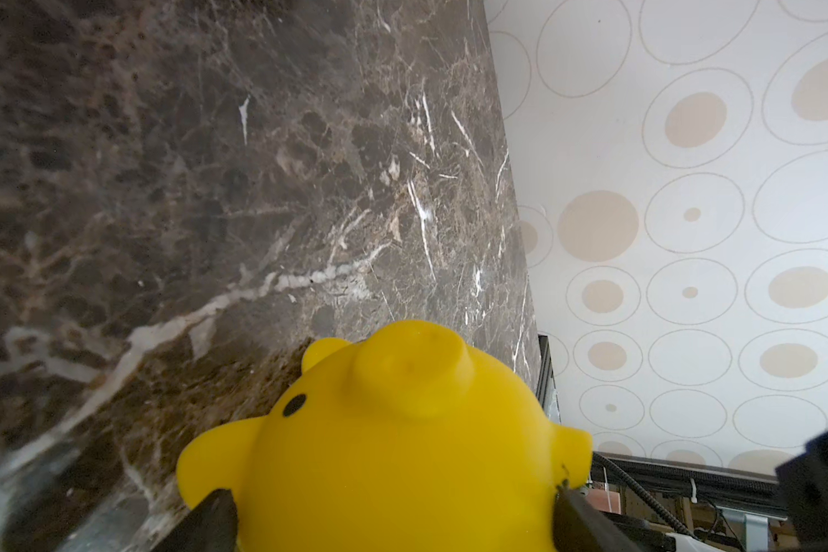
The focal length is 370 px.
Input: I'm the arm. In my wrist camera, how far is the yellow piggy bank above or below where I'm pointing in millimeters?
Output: up 18 mm
